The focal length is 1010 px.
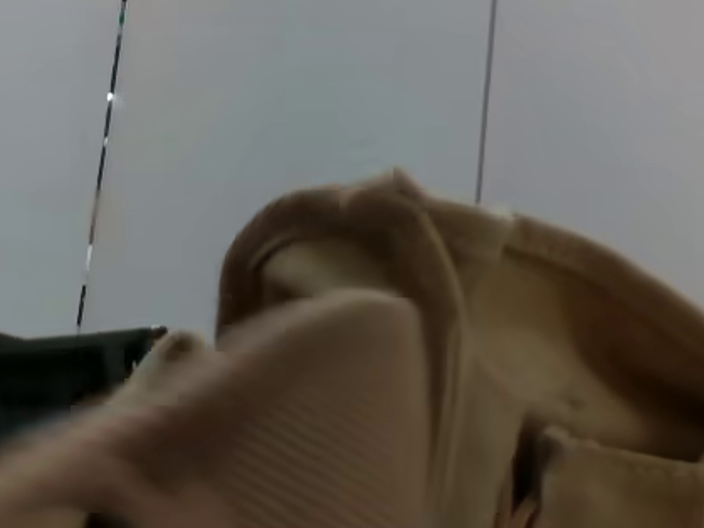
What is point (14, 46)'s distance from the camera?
2.710ft

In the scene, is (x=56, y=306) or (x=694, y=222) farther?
(x=56, y=306)

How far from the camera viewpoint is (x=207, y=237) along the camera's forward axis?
31.22 inches

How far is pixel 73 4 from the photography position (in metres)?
0.863

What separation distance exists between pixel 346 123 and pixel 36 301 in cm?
30.8

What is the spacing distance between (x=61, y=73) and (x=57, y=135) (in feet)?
0.174

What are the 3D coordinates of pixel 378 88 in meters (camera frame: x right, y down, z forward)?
(0.019, -0.124, 0.722)

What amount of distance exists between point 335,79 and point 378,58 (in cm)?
3.8

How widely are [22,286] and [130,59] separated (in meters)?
0.211

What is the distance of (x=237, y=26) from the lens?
801 millimetres

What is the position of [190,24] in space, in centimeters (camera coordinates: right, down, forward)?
(-13.2, -19.5, 82.8)

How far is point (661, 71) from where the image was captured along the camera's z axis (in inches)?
25.04

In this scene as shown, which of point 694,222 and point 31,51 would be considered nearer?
point 694,222

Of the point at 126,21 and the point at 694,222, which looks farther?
the point at 126,21

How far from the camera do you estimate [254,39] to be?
2.591 ft

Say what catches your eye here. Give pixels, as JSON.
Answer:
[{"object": "bag", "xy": [588, 372]}]

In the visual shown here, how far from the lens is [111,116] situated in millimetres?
855

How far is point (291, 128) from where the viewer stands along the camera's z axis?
0.760m
